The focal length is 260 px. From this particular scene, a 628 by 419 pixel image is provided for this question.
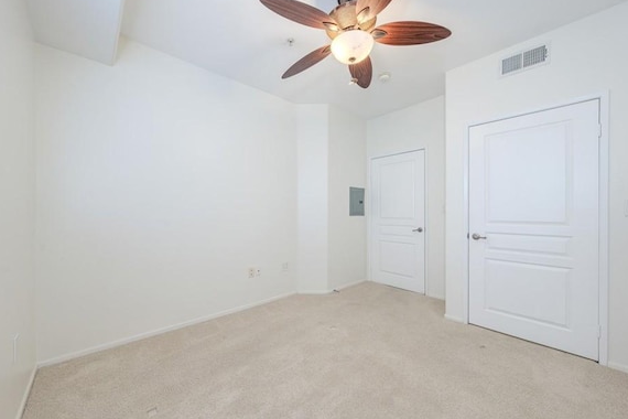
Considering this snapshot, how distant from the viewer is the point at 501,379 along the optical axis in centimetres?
180

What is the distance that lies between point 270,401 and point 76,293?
5.67 feet

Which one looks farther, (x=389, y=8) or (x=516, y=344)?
(x=516, y=344)

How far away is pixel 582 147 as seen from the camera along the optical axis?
215 centimetres

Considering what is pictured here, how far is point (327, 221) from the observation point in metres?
3.63

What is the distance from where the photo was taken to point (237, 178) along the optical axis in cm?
300

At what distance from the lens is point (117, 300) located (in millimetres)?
2168

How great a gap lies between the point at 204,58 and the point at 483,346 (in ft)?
11.9

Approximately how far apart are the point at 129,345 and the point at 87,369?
36 centimetres

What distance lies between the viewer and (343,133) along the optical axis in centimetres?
394

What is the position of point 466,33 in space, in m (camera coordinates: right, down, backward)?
(1.27, -1.46, -2.28)

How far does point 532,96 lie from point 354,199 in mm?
2310

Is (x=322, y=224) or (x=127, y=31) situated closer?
(x=127, y=31)

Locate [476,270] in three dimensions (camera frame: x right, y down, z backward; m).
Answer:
(1.62, 0.62, -2.69)

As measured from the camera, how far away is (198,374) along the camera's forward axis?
1.80 m

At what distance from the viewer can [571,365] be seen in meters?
2.00

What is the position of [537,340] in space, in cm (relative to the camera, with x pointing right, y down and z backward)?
(192, 113, -232)

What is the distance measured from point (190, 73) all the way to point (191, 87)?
138 millimetres

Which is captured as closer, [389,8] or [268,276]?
[389,8]

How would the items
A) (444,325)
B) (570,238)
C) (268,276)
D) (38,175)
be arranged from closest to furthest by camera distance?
(38,175) → (570,238) → (444,325) → (268,276)

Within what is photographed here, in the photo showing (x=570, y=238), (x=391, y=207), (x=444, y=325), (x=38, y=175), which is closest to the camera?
(x=38, y=175)

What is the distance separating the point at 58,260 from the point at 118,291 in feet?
1.58

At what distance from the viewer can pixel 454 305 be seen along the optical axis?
2811 millimetres
